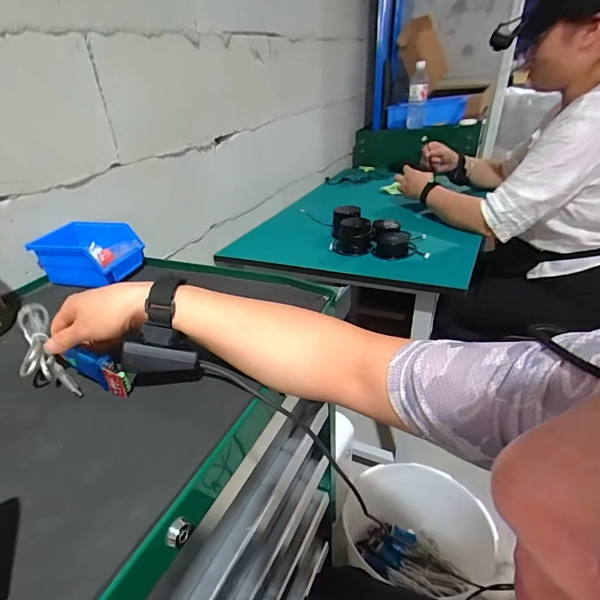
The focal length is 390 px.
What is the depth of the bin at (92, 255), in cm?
63.3
